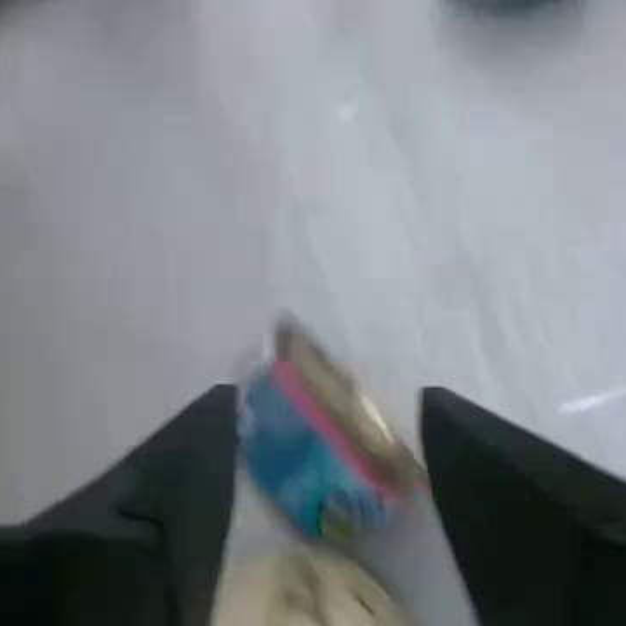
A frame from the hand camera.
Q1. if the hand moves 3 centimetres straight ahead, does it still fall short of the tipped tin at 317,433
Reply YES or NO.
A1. YES

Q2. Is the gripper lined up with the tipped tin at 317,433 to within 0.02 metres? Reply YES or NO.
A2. NO

